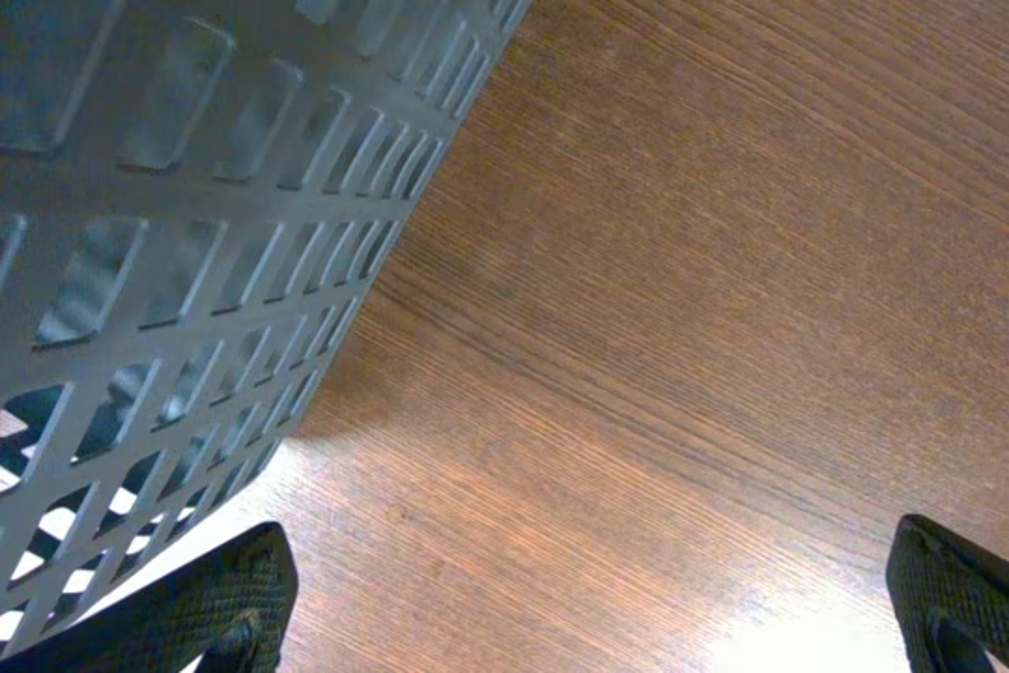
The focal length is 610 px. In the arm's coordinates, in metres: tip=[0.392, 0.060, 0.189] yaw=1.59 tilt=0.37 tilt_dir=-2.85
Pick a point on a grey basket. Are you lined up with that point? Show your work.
Grey basket: at (227, 129)
Going straight down, the gripper lands at: (637, 366)
Gap right in the image ≈ -0.073 m
Gap up in the image ≈ 0.070 m
Image right, in the arm's axes = (cos(yaw), sin(yaw)) = (cos(1.59), sin(1.59)) = (-0.019, 1.000)
Image up, in the arm's axes = (-sin(yaw), cos(yaw)) = (-1.000, -0.019)
Move = gap right * image right + gap up * image up = -0.073 * (-0.019, 1.000) + 0.070 * (-1.000, -0.019) = (-0.069, -0.074) m
Target = tip + move = (0.392, 0.060) + (-0.069, -0.074) = (0.323, -0.014) m
Length of the move = sqrt((-0.069)^2 + (-0.074)^2) = 0.101 m
Lined up (within 0.02 m)? 0.101 >= 0.02, so no
